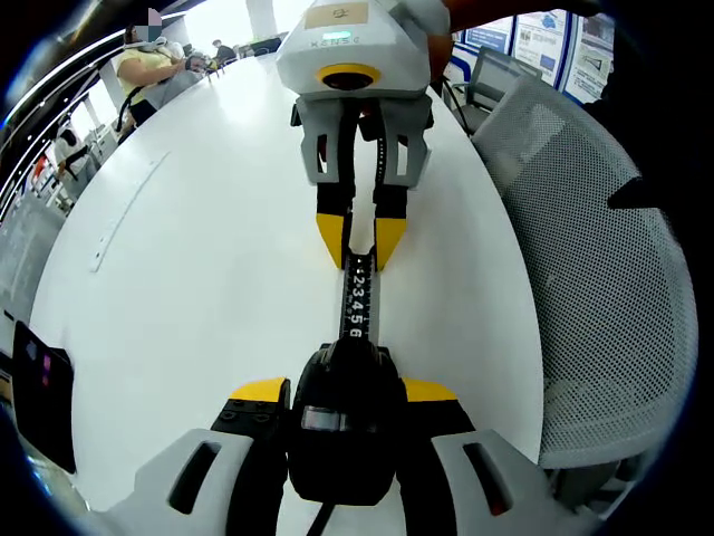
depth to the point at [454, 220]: 225 millimetres
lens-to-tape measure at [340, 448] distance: 71 millimetres
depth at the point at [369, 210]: 233 millimetres
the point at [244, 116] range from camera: 377 millimetres
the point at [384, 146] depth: 139 millimetres
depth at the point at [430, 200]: 238 millimetres
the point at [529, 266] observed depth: 227 millimetres
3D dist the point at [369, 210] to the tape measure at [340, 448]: 208 millimetres
